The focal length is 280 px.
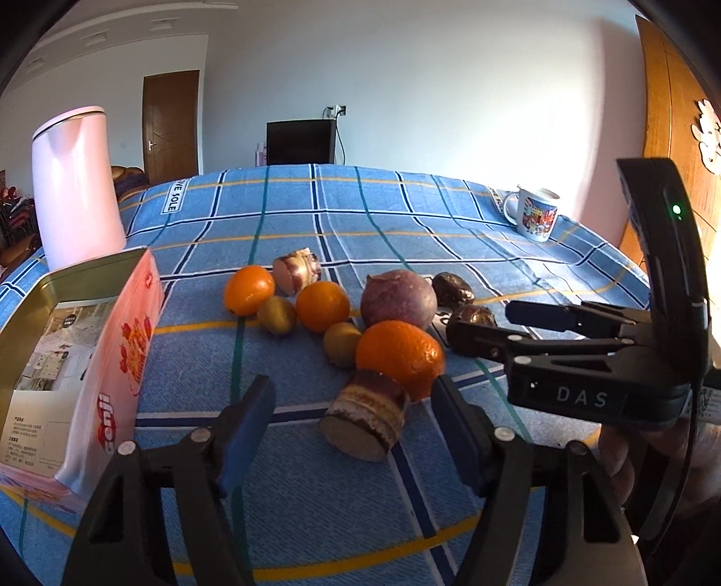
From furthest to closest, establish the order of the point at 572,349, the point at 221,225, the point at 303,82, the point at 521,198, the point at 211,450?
the point at 303,82, the point at 521,198, the point at 221,225, the point at 572,349, the point at 211,450

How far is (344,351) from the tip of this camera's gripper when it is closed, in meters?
0.03

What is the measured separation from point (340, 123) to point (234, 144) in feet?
5.79

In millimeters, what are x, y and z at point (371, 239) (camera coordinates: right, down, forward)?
(23, -84, 326)

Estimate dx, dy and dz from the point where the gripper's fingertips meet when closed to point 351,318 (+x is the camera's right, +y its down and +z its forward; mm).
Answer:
(-1, -28, 68)

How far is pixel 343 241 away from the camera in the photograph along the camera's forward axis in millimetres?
310

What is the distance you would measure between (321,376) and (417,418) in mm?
59

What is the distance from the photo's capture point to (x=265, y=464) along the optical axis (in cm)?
10.7

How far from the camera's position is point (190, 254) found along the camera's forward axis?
0.26 m

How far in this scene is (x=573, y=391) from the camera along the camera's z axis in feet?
0.25

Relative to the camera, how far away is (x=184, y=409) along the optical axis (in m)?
0.12

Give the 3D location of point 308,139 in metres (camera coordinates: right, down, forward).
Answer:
(-0.282, -1.092, 1.521)

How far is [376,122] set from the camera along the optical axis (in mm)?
1340

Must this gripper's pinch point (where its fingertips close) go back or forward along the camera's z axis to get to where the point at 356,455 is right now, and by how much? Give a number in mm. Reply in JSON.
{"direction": "back", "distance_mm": 19}

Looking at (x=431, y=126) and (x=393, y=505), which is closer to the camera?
(x=393, y=505)

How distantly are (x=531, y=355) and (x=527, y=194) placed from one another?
0.46m

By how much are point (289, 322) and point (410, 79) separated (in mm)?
1565

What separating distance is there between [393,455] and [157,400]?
0.437 ft

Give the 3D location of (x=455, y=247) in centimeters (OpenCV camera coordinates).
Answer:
(13.5, -8.0, 33.7)

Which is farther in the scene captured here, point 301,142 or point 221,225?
point 301,142

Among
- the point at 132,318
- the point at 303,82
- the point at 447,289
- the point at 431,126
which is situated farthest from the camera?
the point at 303,82

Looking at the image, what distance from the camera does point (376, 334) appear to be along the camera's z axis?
5.20 inches

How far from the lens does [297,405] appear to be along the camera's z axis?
0.14 meters

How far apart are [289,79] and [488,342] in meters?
2.44

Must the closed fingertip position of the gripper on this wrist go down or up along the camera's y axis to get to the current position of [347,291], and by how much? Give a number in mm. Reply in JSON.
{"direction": "up", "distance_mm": 49}

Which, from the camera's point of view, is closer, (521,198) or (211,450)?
(211,450)

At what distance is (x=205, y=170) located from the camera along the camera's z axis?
3376 millimetres
